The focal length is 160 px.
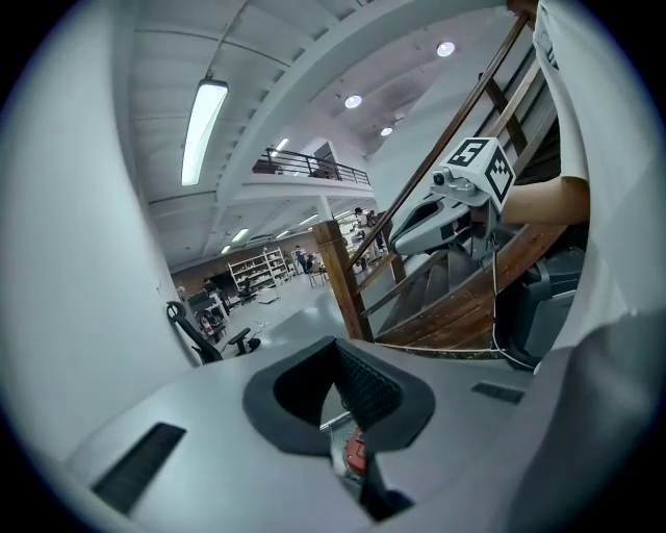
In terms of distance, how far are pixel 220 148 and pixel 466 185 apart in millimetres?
2178

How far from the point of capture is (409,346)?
116.2 cm

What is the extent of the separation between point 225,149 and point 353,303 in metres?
2.145

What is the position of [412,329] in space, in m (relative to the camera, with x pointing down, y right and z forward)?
(0.541, 0.645, 1.108)

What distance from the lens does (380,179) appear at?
2.090 metres

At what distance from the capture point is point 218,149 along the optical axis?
129.7cm

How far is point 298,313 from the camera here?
3081 mm

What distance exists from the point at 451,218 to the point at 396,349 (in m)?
1.429

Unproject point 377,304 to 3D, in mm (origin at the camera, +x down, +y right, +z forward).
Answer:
(322, 342, 1128)

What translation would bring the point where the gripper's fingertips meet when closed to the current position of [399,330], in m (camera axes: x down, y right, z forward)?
(0.526, 0.558, 1.081)

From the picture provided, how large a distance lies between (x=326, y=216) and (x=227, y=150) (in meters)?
2.856

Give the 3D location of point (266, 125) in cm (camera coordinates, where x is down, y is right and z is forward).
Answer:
(-125.2, -59.3, 110.0)

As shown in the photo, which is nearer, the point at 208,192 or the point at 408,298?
the point at 408,298

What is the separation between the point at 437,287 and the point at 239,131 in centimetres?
245.3

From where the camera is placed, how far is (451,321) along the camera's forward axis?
2.937 ft

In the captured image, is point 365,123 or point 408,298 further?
point 365,123

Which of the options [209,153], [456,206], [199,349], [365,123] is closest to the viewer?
[456,206]

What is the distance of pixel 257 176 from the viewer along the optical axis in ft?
8.483

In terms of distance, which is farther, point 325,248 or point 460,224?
point 325,248

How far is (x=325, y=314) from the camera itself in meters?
2.695

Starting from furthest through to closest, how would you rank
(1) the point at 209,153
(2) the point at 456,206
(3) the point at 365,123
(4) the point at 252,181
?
(3) the point at 365,123 → (4) the point at 252,181 → (1) the point at 209,153 → (2) the point at 456,206

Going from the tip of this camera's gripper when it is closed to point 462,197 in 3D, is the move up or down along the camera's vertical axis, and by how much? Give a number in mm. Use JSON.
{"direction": "up", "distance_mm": 133}

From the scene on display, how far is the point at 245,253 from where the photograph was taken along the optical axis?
212.61 inches

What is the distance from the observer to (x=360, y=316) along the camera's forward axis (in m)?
1.230

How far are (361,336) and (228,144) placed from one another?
240.1 centimetres

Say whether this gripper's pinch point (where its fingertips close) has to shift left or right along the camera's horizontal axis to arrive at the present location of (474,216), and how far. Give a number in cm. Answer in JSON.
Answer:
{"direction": "right", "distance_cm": 18.0}

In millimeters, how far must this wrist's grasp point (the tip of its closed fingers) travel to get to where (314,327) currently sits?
2459
